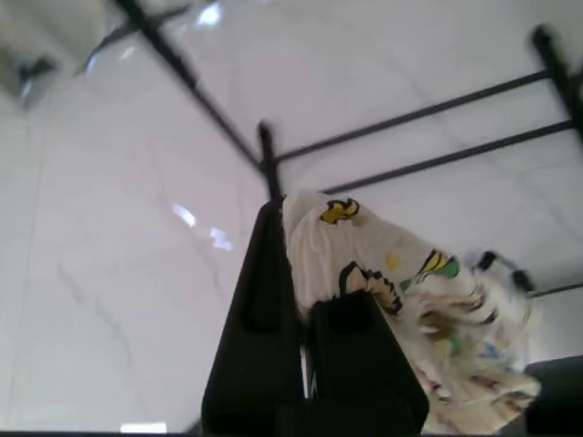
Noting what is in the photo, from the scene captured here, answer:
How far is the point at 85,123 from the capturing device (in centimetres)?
139.3

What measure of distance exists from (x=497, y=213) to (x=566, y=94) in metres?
0.310

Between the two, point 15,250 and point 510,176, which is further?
point 15,250

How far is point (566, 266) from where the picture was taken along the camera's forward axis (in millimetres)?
843

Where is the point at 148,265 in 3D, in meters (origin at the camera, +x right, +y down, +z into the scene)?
(-0.414, 0.136, 1.112)

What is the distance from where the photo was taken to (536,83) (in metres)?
0.983

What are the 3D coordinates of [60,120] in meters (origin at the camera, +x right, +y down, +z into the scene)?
(-0.889, -0.377, 1.438)

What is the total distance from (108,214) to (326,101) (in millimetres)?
762

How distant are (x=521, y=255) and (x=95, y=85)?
1.481 metres

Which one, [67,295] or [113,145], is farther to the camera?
[113,145]

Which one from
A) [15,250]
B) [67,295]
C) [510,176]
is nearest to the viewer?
[510,176]

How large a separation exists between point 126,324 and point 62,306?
25.9 centimetres

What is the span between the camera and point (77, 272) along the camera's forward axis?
1.178m

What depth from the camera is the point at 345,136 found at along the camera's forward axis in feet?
3.535

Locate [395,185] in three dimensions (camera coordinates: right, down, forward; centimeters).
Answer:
(25.3, -8.2, 99.8)

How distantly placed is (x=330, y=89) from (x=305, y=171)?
266 mm

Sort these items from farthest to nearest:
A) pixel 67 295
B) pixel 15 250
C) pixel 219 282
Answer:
pixel 15 250, pixel 67 295, pixel 219 282

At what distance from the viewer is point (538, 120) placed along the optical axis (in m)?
0.953

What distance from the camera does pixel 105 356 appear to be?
3.440 feet

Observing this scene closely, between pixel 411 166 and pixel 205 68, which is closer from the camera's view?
pixel 411 166

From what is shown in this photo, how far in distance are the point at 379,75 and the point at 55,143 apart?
1169 millimetres

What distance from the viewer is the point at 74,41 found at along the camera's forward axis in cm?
141.7

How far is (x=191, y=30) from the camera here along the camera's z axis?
1396mm
